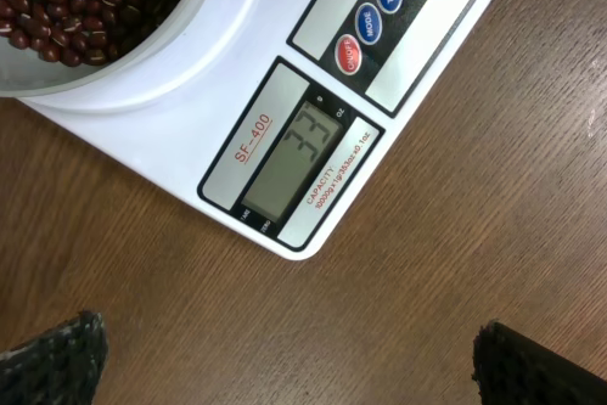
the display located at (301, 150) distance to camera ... 0.171 m
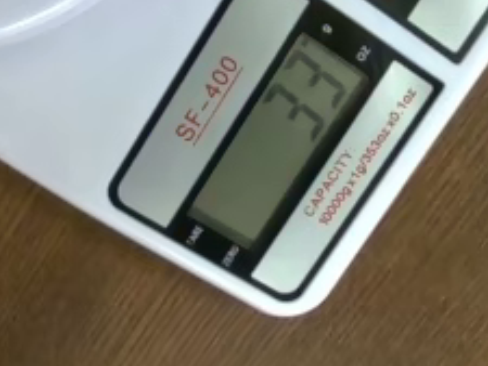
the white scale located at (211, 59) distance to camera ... 0.165 m
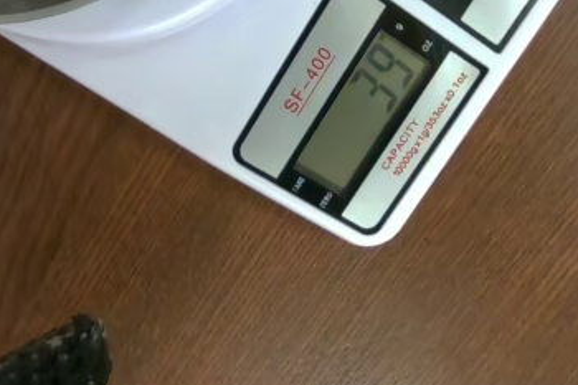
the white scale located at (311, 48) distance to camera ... 0.165 m
